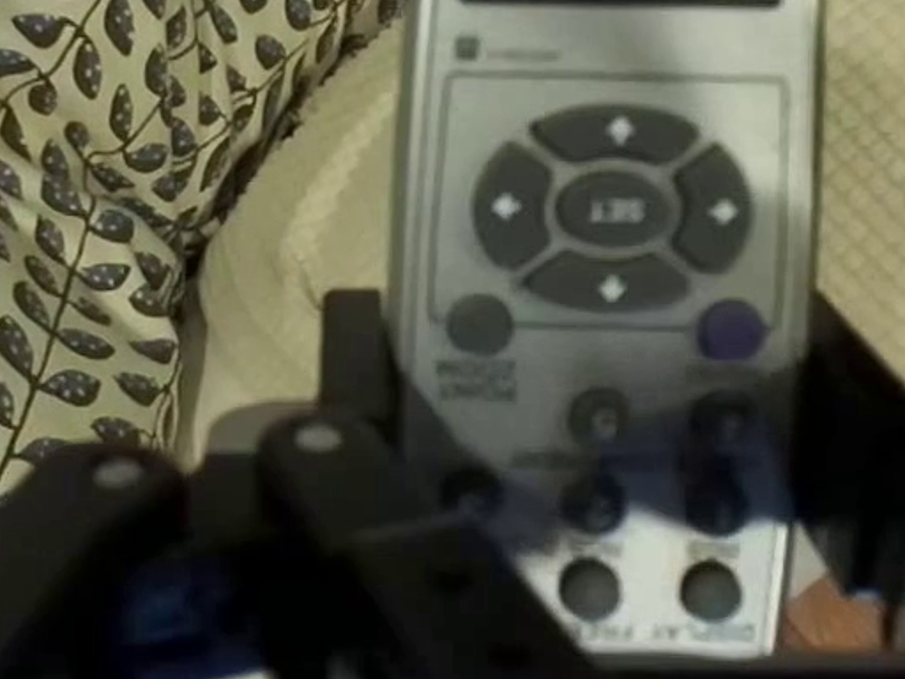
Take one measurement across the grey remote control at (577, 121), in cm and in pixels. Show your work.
Physical size ≈ 4.6 cm
Endpoints: (400, 116), (816, 129)
Apparent size = √((816 − 400)² + (129 − 116)²) = 416 px
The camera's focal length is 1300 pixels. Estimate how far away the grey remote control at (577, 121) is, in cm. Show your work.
Depth = focal length × physical size ÷ apparent size = 1300 × 4.6 ÷ 416 = 14.4 cm
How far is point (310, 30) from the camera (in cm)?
53.0
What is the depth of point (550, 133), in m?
0.146
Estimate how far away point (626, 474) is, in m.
0.147
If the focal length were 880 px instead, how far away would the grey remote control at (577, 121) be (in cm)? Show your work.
Depth = focal length × physical size ÷ apparent size = 880 × 4.6 ÷ 416 = 9.7 cm
